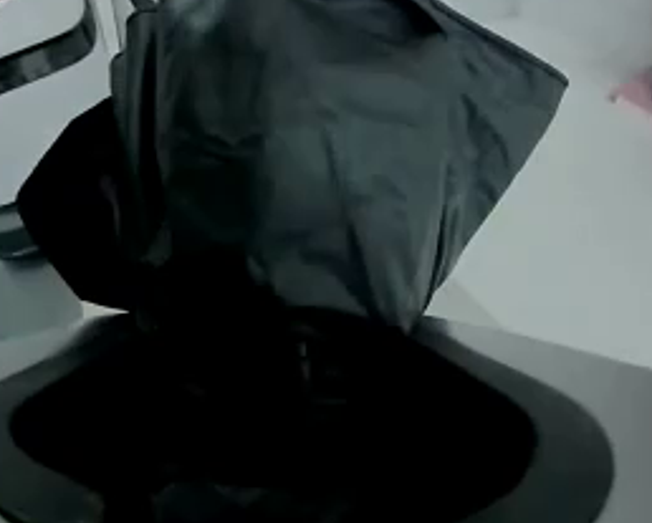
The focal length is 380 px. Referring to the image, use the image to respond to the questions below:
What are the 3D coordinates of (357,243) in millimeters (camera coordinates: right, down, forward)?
(7, -4, 92)

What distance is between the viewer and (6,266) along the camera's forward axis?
1.047 metres

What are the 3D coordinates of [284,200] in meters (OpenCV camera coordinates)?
(-0.009, -0.013, 0.086)

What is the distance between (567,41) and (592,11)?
0.241 ft

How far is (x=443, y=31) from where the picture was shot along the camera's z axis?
0.282 ft

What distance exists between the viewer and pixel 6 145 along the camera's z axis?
810mm

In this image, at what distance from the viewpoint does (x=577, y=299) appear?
275 mm

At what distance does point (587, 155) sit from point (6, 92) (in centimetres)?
118.6

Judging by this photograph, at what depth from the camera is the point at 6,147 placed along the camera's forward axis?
81.3cm

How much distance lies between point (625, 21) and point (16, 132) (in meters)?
1.398

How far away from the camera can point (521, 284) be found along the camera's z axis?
28.3cm

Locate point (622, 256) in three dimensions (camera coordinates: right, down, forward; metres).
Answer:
(0.248, 0.012, 0.295)

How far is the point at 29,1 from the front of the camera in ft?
1.999

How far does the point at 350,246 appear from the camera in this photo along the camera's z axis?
0.092 m

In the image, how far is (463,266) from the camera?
29.1 cm
